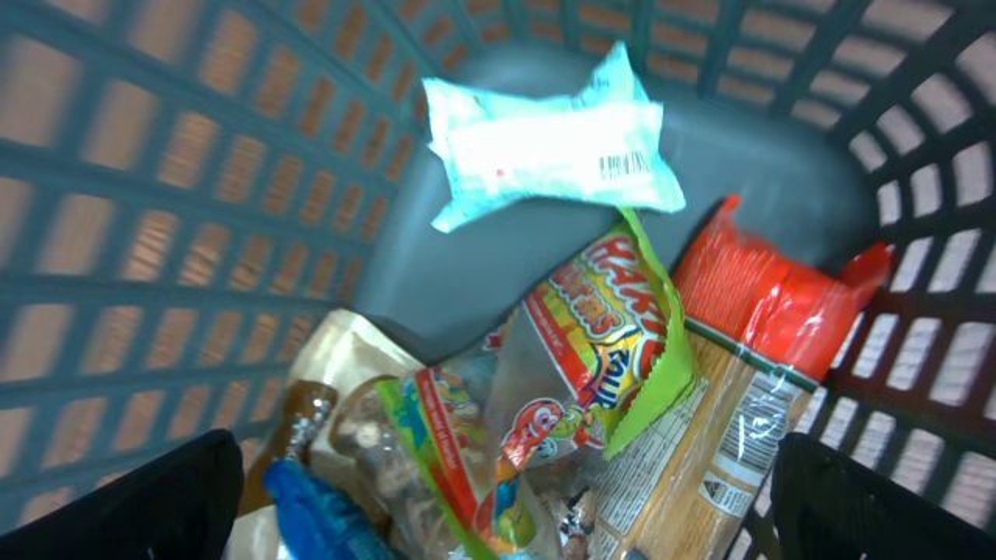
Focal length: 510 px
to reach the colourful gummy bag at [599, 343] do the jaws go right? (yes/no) Yes.
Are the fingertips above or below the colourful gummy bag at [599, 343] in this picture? Below.
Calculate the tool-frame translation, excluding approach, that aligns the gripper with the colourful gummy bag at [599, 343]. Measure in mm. 40 millimeters to the right, 38 millimeters down.
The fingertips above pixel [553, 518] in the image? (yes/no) Yes.
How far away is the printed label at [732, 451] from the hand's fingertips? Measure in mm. Roughly 151 millimeters.
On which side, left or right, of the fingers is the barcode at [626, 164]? Right.
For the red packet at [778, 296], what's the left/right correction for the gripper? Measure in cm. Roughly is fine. 11 centimeters to the right.
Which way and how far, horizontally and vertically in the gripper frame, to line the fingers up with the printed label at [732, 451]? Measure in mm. 96 millimeters to the right, 81 millimeters down.
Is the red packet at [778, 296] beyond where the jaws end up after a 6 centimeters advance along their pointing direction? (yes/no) Yes.
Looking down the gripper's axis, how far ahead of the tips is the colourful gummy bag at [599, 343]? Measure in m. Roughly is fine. Roughly 0.10 meters.
